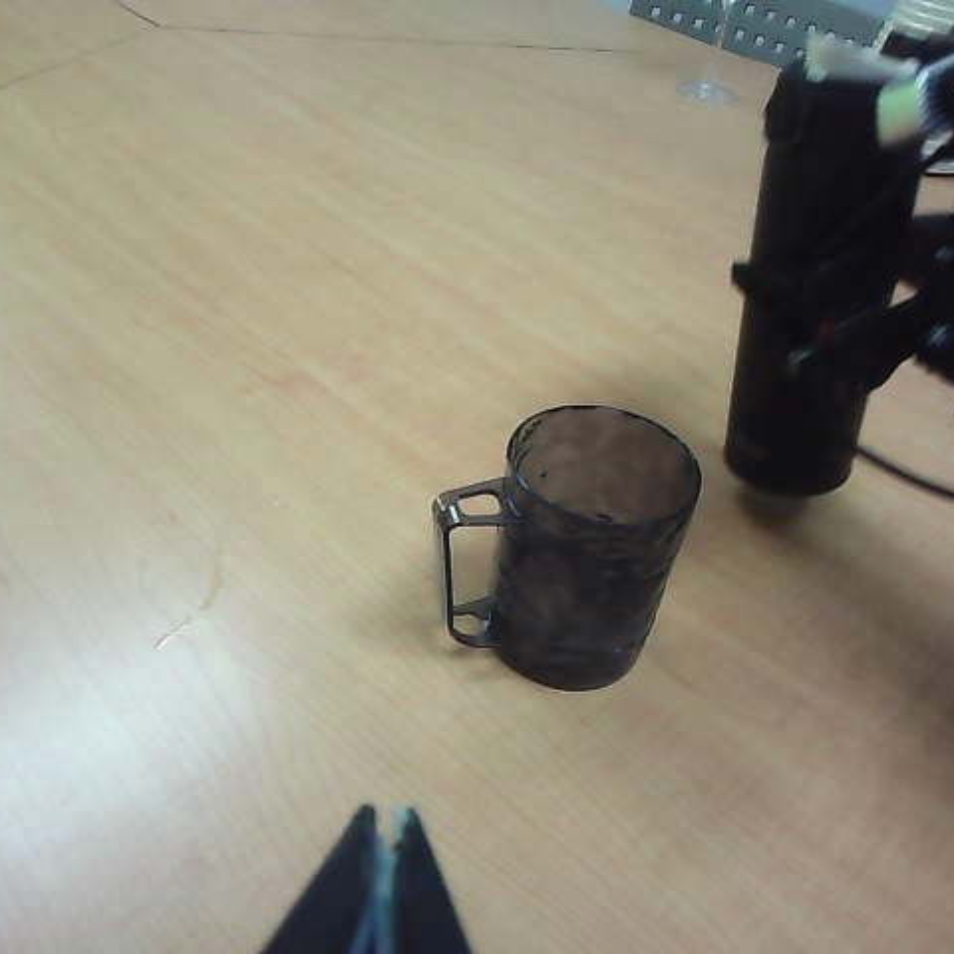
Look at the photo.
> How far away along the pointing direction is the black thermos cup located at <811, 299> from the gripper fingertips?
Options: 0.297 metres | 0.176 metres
0.297 metres
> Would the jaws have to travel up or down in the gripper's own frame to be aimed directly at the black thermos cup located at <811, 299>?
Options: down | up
down
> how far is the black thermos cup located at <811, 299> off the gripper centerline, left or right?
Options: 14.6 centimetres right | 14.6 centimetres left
14.6 centimetres right
